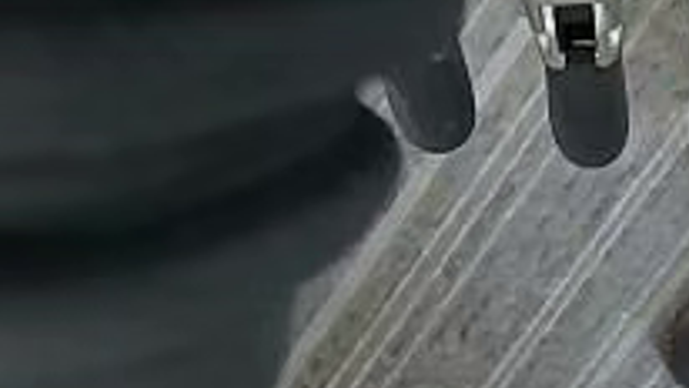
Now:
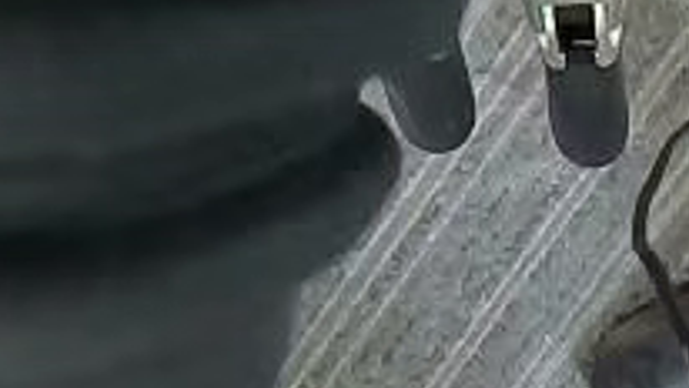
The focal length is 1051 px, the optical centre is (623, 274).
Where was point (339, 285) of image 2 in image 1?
[406, 266]
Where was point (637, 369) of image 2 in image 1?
out of view
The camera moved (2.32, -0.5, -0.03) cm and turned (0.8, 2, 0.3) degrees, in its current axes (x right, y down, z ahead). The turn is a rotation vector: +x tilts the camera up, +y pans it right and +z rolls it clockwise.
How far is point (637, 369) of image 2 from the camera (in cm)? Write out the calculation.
Match in image 1: out of view, so can't triangulate
Depth ~ 59.7 cm
